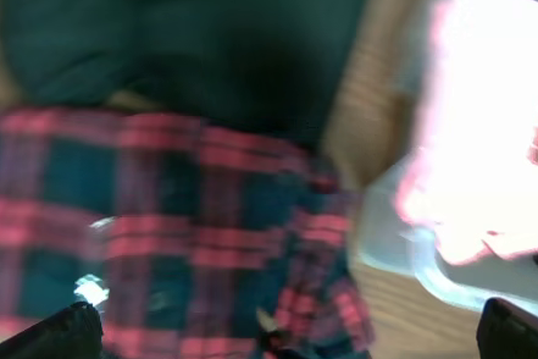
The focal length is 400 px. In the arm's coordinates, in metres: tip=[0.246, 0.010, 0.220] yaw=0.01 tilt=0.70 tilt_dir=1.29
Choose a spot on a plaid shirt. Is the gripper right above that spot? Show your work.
Plaid shirt: at (225, 248)
Spot straight below the gripper: (213, 283)
Error right in the picture ≈ 0.007 m
Error up in the picture ≈ 0.024 m
Picture right, in the arm's axes = (cos(yaw), sin(yaw)) = (cos(0.01), sin(0.01)) = (1.000, 0.010)
Picture up, in the arm's axes = (-sin(yaw), cos(yaw)) = (-0.010, 1.000)
Move = error right × picture right + error up × picture up = 0.007 × (1.000, 0.010) + 0.024 × (-0.010, 1.000) = (0.007, 0.024) m
New position = tip + move = (0.246, 0.010) + (0.007, 0.024) = (0.253, 0.034) m
Length of the move = √(0.007² + 0.024²) = 0.025 m
Lined up (within 0.02 m)? 0.025 ≥ 0.02, so no
